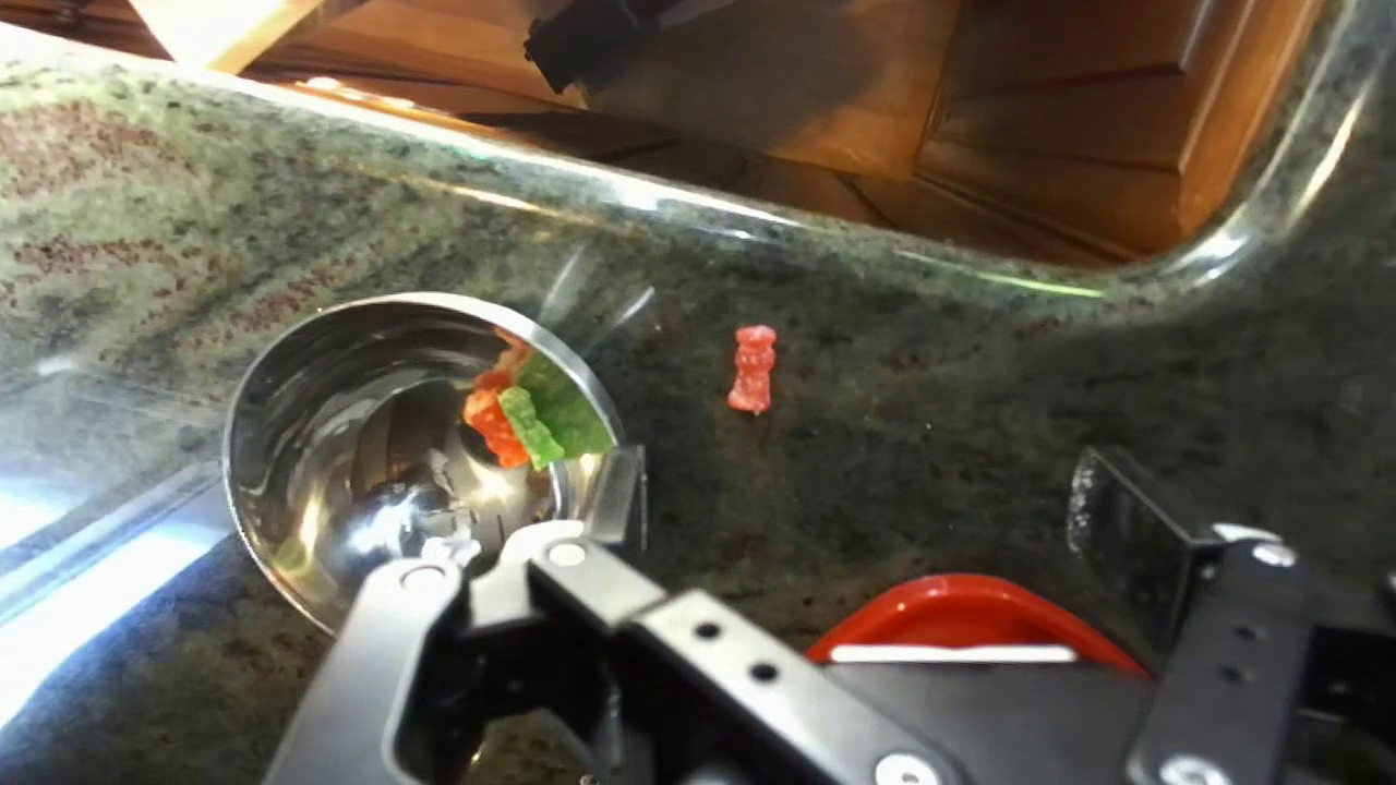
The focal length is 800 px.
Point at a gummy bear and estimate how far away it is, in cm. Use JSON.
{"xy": [754, 372], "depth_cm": 26.7}
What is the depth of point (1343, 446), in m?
0.26
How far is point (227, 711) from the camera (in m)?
0.35
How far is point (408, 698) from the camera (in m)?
0.09
